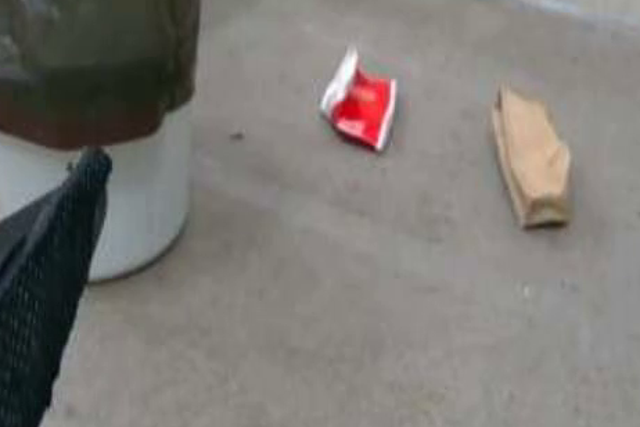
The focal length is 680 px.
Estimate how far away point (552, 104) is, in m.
1.106
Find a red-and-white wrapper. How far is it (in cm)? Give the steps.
Position in the image: (356, 99)
Edges: (329, 81), (393, 118)
Apparent size = sqrt((393 - 329)^2 + (118 - 81)^2) = 74 px
Physical size ≈ 10.1 cm
Distance = focal length * physical size / apparent size = 680 * 10.1 / 74 = 92.8 cm
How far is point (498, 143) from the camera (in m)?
0.943
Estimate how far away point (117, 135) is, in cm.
61.5
